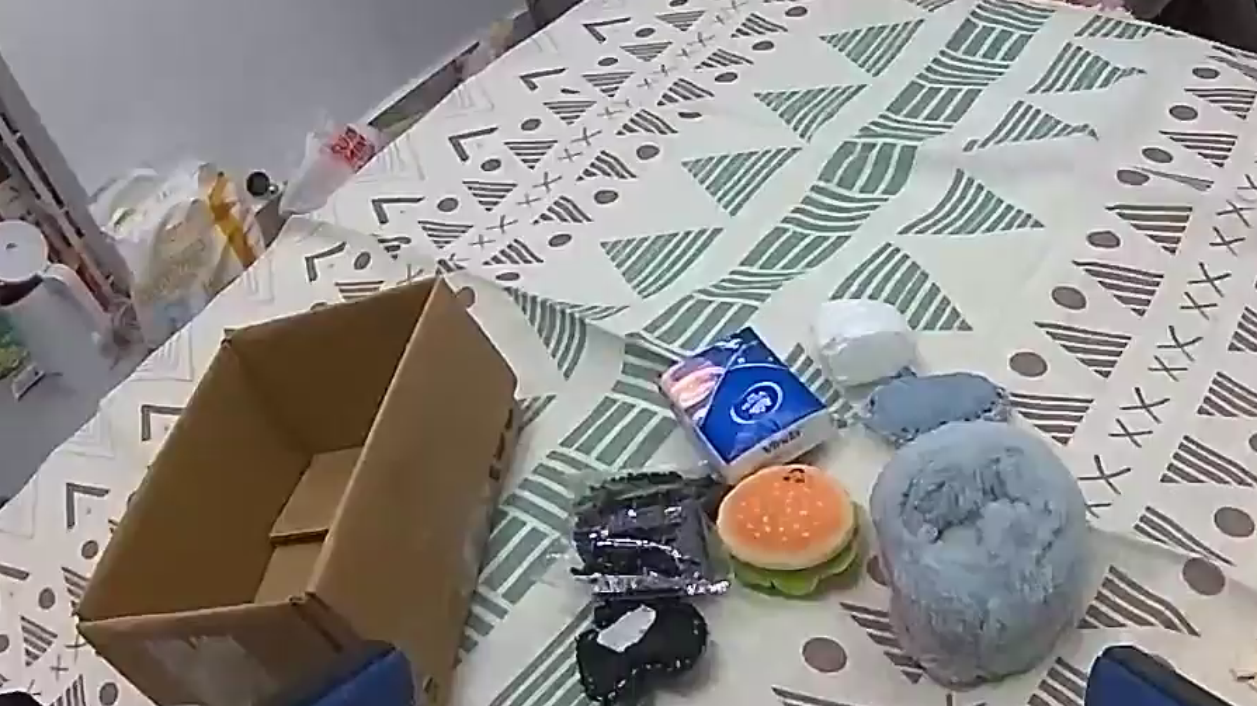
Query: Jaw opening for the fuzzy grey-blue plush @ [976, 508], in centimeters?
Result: 7.3 cm
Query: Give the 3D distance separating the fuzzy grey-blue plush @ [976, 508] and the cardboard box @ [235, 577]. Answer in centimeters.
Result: 37.8 cm
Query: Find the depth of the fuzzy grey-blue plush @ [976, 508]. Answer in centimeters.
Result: 37.0 cm
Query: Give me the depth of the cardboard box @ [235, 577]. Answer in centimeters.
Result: 50.0 cm
